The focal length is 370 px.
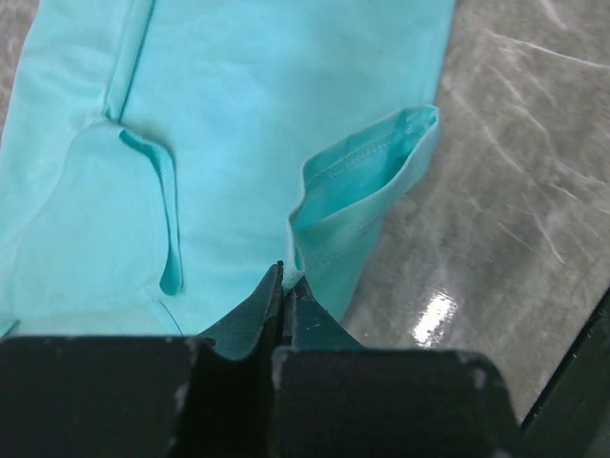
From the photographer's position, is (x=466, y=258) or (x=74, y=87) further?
(x=74, y=87)

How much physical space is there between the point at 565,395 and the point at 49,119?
1.451 feet

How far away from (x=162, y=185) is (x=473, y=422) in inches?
11.78

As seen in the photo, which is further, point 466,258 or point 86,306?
point 86,306

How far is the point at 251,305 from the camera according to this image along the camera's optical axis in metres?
0.101

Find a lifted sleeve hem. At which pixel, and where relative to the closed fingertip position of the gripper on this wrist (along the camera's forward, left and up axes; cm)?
[367,181], offset (4.3, -3.9, 4.3)

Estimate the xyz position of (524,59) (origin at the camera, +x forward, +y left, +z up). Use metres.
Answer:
(0.249, -0.149, 0.116)

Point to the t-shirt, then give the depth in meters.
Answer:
(257, 114), 0.284 meters

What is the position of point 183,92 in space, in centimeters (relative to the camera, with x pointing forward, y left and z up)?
(29.6, 9.6, 11.1)

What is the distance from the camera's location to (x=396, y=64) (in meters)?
0.265

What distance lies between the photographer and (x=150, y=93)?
0.987 feet

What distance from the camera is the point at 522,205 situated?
0.249 m

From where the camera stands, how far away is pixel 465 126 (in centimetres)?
25.6

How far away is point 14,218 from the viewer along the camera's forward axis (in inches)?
12.54

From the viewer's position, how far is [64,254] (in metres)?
0.302

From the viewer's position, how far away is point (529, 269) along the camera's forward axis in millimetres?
248

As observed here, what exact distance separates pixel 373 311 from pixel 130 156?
22.3cm

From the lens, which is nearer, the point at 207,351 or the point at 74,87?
the point at 207,351

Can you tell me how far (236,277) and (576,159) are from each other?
249 millimetres
